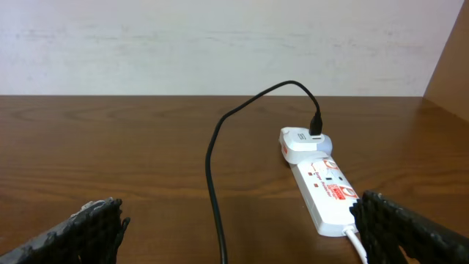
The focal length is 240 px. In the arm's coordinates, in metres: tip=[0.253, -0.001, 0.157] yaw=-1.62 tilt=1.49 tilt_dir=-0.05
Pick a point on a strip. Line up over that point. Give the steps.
Strip: at (327, 194)
Going straight down, the gripper lands: below the picture
Error right in the picture ~ 0.120 m
Error up in the picture ~ 0.156 m
Picture right, in the arm's axes = (cos(yaw), sin(yaw)) = (cos(-1.62), sin(-1.62)) = (-0.049, -0.999)
Picture up, in the arm's axes = (-sin(yaw), cos(yaw)) = (0.999, -0.049)
Move = error right * picture right + error up * picture up = 0.120 * (-0.049, -0.999) + 0.156 * (0.999, -0.049) = (0.150, -0.128) m
Target = tip + move = (0.253, -0.001) + (0.150, -0.128) = (0.403, -0.129) m
Distance to move = sqrt(0.150**2 + (-0.128)**2) = 0.197 m
Lined up already (within 0.02 m)? 0.197 >= 0.02, so no
